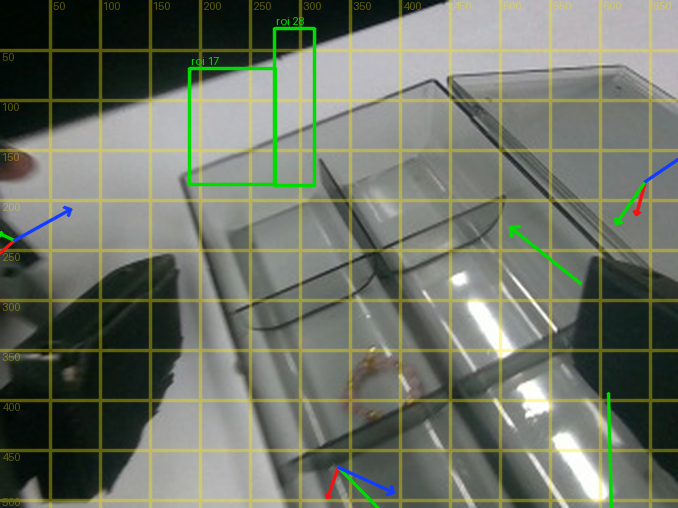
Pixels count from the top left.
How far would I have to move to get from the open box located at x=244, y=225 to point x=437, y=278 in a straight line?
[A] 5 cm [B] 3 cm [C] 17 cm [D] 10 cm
D

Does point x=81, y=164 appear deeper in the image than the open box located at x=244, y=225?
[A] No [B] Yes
B

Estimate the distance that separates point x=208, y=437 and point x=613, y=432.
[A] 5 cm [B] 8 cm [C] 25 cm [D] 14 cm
D

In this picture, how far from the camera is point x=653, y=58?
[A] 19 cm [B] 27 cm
B

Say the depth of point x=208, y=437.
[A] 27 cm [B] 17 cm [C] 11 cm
B

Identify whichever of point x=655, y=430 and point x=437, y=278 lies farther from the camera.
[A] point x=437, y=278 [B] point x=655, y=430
A

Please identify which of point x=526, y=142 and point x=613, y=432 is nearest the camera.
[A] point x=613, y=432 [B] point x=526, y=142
A

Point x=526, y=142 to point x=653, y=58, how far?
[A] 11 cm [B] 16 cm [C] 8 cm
A

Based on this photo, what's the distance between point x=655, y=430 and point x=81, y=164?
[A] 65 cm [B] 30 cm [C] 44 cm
B

